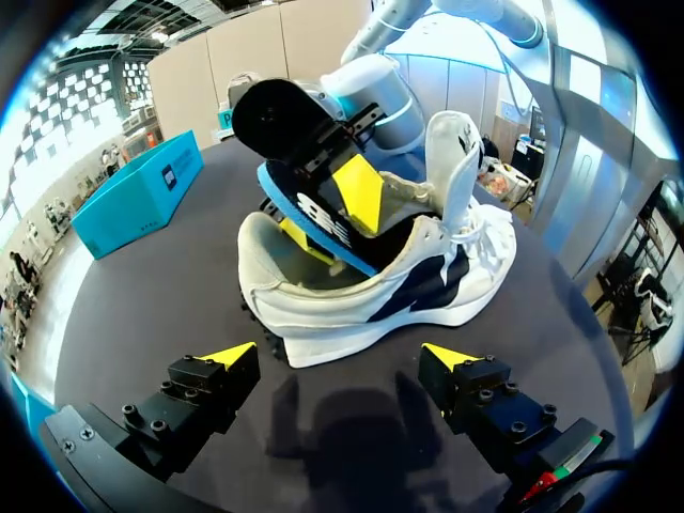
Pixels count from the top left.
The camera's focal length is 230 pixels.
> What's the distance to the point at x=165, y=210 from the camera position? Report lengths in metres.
I'd say 0.363 m.
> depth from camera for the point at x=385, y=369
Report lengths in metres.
The camera is 0.175 m from the point at x=385, y=369.
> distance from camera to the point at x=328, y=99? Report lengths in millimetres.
That's 217 mm.
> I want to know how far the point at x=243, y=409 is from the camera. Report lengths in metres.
I'd estimate 0.151 m.
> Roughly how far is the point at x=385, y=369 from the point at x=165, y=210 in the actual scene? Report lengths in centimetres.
About 49.2 cm.
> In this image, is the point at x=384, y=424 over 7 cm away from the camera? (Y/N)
Y
